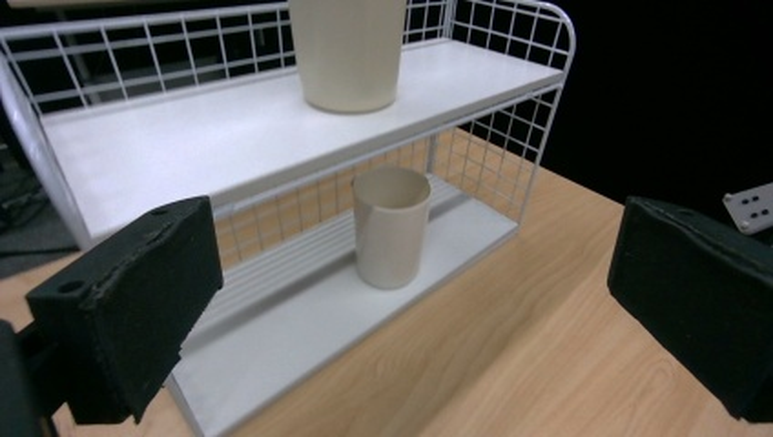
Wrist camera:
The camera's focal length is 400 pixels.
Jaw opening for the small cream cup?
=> 6.2 centimetres.
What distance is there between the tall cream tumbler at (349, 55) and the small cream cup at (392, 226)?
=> 14.6 centimetres.
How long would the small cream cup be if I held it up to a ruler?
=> 12.0 centimetres.
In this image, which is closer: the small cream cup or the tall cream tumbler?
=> The tall cream tumbler.
